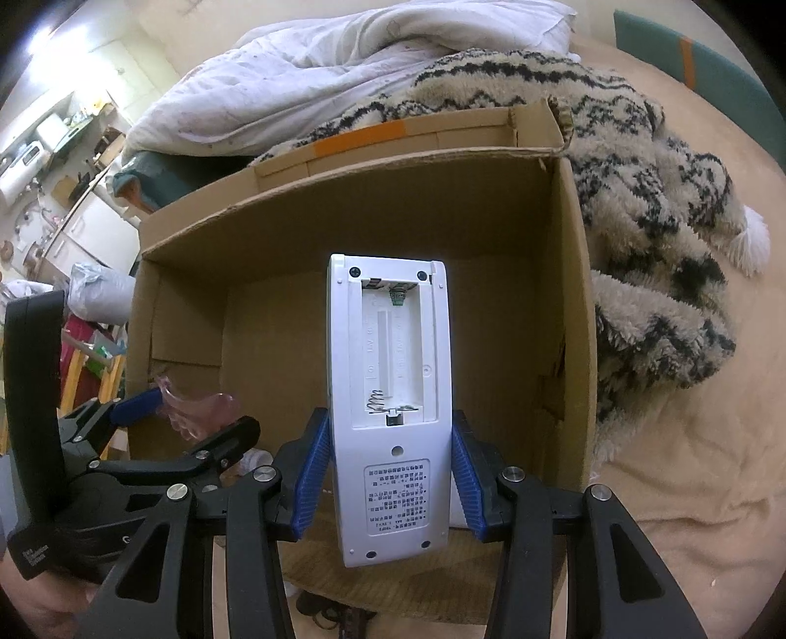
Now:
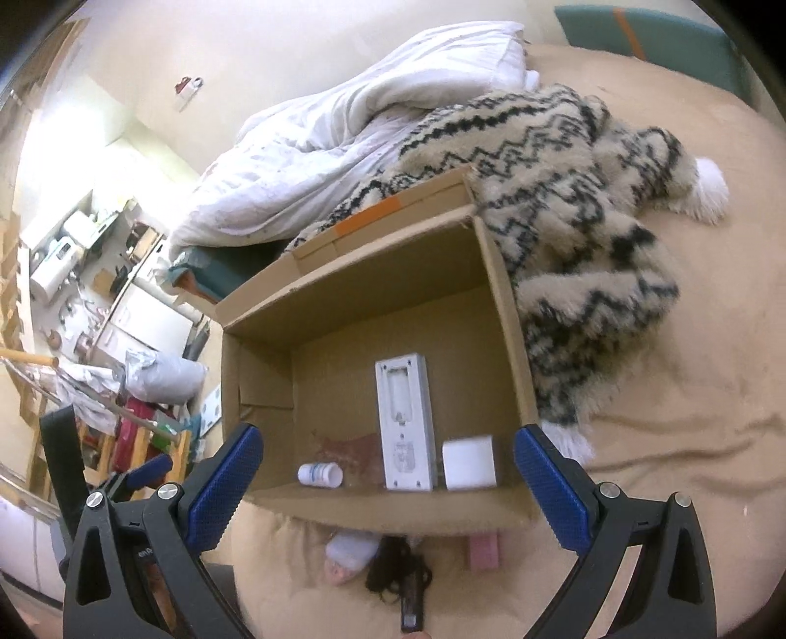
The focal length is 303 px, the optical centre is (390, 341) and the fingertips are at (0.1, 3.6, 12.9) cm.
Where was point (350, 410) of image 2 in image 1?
[293, 383]
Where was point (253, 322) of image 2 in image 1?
[182, 248]
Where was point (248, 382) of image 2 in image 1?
[165, 328]
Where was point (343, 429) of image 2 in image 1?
[280, 407]
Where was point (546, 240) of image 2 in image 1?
[603, 227]
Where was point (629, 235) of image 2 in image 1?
[700, 262]
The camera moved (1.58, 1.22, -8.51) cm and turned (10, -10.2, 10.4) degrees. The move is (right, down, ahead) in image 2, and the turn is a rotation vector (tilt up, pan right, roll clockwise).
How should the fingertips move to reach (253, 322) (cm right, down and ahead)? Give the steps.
In image 1: (182, 248)
Lens distortion: too large to triangulate
Estimated depth ~ 28.7 cm
Right of the camera ~ -14.0 cm
Down from the camera ~ -1.9 cm
Offset = (right, down, depth) - fingertips = (-14.0, -1.9, 28.7) - (0.1, 3.6, 12.9) = (-14.1, -5.5, 15.8) cm
Would closing now pinch that exact spot? no
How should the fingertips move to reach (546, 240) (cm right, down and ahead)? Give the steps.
In image 1: (603, 227)
Lens distortion: too large to triangulate
Estimated depth ~ 22.1 cm
Right of the camera ~ 13.1 cm
Down from the camera ~ -8.5 cm
Offset = (right, down, depth) - fingertips = (13.1, -8.5, 22.1) - (0.1, 3.6, 12.9) = (13.0, -12.1, 9.2) cm
Would closing now pinch that exact spot? no
